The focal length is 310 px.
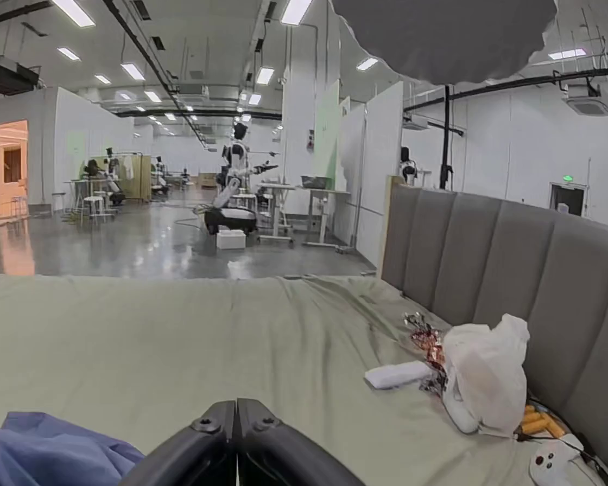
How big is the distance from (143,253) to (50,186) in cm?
412.0

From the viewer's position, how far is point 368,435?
1.284 ft

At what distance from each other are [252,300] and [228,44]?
23.998 feet

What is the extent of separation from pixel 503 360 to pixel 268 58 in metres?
7.193

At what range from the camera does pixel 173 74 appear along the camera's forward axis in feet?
21.638

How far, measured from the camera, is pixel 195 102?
265.08 inches

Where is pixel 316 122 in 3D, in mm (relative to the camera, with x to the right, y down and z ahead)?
(227, -1788, 4410)

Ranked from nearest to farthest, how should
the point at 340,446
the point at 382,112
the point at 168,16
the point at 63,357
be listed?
the point at 340,446 → the point at 63,357 → the point at 382,112 → the point at 168,16

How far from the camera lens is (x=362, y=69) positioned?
6340mm

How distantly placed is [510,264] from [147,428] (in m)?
0.749

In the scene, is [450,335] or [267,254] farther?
[267,254]

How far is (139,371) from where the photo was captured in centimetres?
45.7

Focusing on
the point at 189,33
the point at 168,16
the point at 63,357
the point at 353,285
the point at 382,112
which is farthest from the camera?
the point at 189,33

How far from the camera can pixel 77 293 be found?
2.372ft

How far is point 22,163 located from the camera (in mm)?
4671

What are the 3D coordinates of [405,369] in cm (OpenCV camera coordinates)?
(20.4, 23.6, 55.0)

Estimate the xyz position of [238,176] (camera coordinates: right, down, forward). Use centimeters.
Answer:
(-83.4, -88.1, 393.0)

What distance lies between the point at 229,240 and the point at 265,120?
4538 mm

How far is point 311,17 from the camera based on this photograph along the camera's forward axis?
523.1cm

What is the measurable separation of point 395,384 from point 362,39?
44.60 inches

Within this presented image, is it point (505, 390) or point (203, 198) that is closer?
point (505, 390)

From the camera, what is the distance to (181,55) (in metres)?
6.269

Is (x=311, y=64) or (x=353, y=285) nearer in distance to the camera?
(x=353, y=285)
